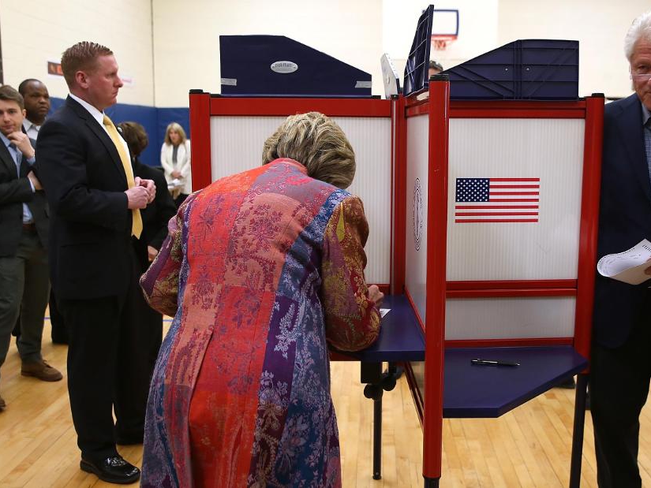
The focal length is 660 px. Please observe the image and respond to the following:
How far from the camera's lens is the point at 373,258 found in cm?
225

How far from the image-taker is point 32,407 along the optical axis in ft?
11.1

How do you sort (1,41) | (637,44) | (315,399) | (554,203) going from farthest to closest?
(1,41)
(554,203)
(637,44)
(315,399)

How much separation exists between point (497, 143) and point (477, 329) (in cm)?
59

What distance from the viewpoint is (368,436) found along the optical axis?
9.91 ft

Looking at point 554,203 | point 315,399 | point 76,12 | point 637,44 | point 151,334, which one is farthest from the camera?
point 76,12

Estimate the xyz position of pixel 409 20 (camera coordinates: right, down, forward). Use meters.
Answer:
(1.14, -3.03, 8.92)

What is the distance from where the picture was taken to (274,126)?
6.98ft

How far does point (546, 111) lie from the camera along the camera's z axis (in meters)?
1.92

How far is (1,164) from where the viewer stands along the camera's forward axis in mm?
3524

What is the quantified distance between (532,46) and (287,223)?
972mm

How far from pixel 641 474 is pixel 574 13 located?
9.92 m

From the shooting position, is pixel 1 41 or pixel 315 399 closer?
pixel 315 399

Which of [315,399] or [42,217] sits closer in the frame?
[315,399]

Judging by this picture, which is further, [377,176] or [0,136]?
[0,136]

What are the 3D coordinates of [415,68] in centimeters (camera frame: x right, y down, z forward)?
(26, -51, 190)

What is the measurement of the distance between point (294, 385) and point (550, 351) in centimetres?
100

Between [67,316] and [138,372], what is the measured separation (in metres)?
0.49

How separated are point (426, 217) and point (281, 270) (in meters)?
0.42

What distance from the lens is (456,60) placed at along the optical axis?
8856 millimetres

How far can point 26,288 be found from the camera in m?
3.80

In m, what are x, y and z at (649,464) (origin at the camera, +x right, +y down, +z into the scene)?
(1.34, 0.91, 2.65)

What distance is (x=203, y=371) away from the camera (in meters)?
1.37
